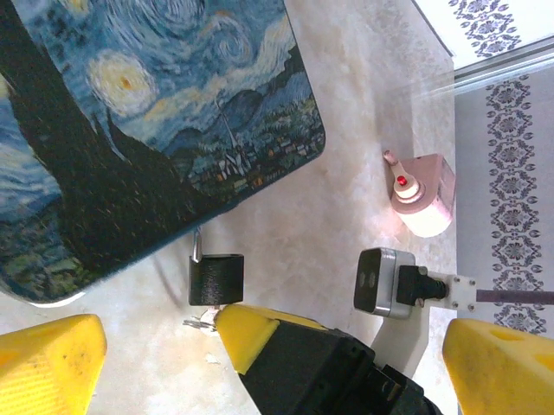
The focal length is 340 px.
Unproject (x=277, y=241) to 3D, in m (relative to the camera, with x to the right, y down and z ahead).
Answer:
(0.005, 0.025, 0.279)

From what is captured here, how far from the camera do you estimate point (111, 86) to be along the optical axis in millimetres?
120

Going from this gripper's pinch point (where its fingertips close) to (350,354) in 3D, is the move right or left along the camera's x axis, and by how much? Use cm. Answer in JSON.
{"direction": "right", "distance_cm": 4.1}

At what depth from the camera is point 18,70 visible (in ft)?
0.332

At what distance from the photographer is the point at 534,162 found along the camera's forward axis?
59.5cm

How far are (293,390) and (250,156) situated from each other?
0.118 meters

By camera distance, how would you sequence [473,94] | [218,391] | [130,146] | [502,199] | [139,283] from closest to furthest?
[130,146]
[139,283]
[218,391]
[502,199]
[473,94]

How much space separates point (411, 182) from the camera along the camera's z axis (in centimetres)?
38.6

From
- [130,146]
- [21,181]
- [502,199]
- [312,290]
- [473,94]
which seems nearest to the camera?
[21,181]

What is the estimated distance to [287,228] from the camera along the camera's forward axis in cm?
28.9

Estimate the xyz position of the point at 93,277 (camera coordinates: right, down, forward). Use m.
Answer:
(-0.058, 0.022, 0.111)

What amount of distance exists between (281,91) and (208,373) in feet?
0.600

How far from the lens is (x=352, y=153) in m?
0.370

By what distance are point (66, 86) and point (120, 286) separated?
4.57 inches

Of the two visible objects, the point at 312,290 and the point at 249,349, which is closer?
the point at 249,349

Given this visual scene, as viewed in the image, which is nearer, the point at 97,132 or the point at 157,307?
the point at 97,132

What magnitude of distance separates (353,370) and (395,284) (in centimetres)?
5.4

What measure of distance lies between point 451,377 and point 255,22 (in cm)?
17.3

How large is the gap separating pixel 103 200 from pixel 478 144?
0.734 meters

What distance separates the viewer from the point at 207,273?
189 mm

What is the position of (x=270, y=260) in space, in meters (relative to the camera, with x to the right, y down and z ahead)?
(-0.001, 0.040, 0.271)

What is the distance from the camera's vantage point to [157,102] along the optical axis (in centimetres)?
13.2

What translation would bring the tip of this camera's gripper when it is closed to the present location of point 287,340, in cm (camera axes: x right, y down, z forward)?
(0.8, 3.4, 8.4)

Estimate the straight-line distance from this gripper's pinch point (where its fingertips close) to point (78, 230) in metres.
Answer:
0.071

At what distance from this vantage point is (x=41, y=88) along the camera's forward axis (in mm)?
105

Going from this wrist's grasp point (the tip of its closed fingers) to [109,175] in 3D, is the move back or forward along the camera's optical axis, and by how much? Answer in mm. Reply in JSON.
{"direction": "forward", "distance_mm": 24}

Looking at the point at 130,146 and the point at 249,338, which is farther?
the point at 249,338
